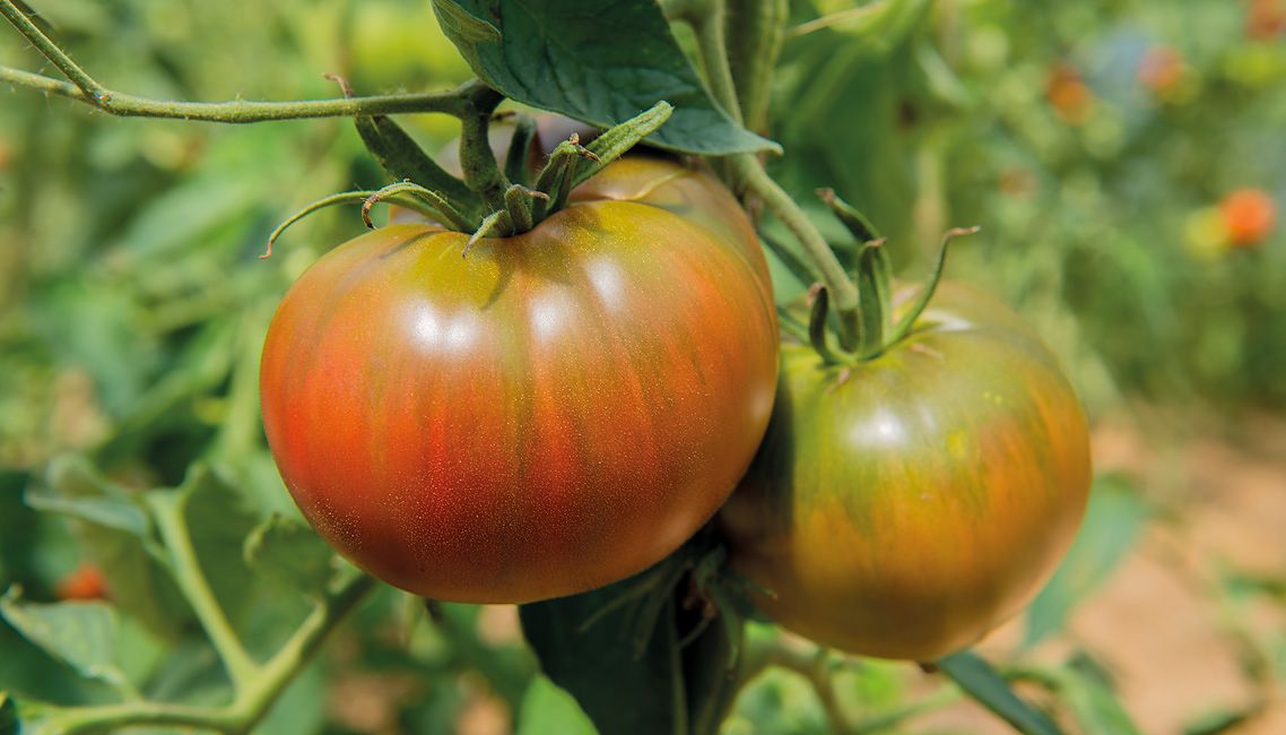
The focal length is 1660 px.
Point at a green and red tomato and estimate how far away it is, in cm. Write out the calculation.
Pixel: (527, 389)
Edges: (283, 474), (773, 308)
Size in the image = sqrt((773 - 283)^2 + (474 - 308)^2) = 517 px
Real size ≈ 8.3 cm
Distance from the camera = focal length * real size / size in the image = 1660 * 8.3 / 517 = 26.6 cm
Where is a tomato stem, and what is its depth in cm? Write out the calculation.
Pixel: (807, 239)
Edges: (743, 154), (856, 346)
Size in the image = sqrt((856 - 743)^2 + (346 - 154)^2) = 223 px
Real size ≈ 4.2 cm
Distance from the camera = focal length * real size / size in the image = 1660 * 4.2 / 223 = 31.3 cm
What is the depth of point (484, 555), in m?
0.266
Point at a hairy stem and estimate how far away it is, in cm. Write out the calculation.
Pixel: (199, 586)
Edges: (156, 493), (243, 686)
Size in the image = sqrt((243 - 156)^2 + (686 - 493)^2) = 212 px
Real size ≈ 5.0 cm
Distance from the camera = focal length * real size / size in the image = 1660 * 5.0 / 212 = 39.2 cm
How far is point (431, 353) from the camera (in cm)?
25.9
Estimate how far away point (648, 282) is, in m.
0.268
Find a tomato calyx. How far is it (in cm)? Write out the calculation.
Pixel: (480, 171)
Edges: (271, 233), (669, 118)
Size in the image = sqrt((669 - 271)^2 + (233 - 118)^2) = 414 px
Real size ≈ 7.0 cm
Distance from the camera = focal length * real size / size in the image = 1660 * 7.0 / 414 = 28.1 cm
